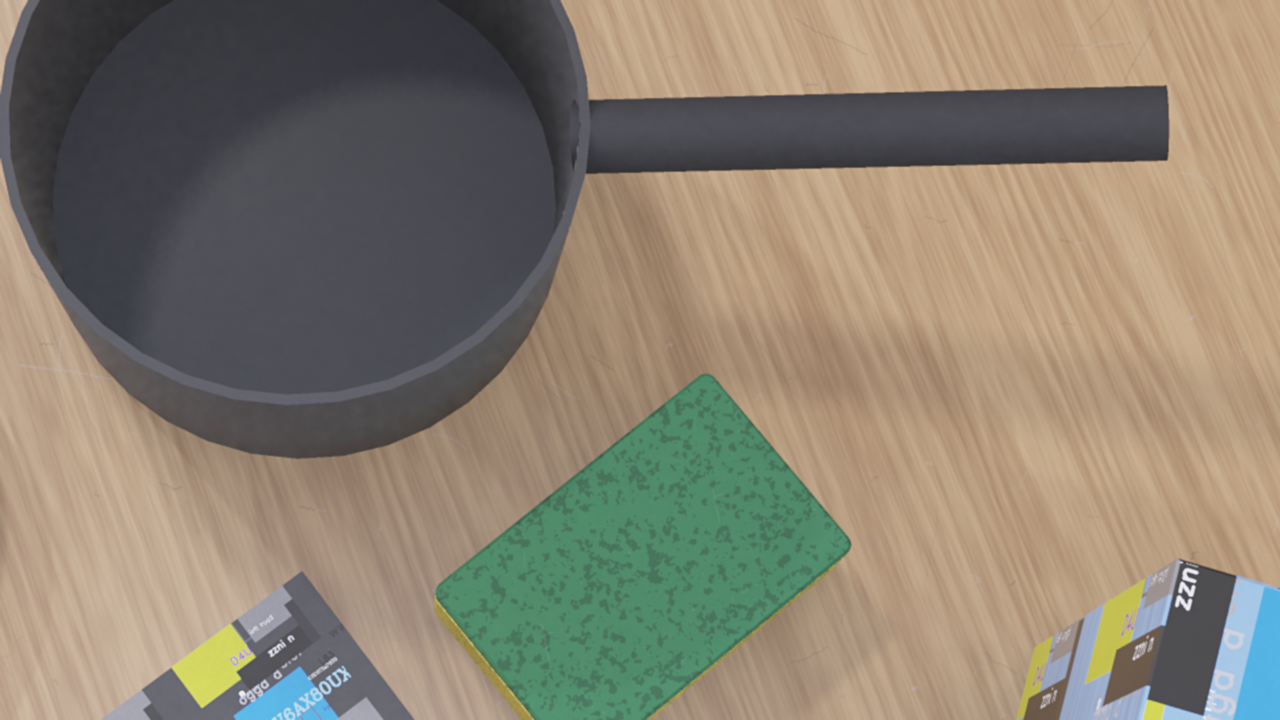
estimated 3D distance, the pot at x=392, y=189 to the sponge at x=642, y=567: 15.1 cm
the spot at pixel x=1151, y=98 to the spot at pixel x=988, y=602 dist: 18.0 cm
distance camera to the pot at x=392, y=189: 97.3 cm
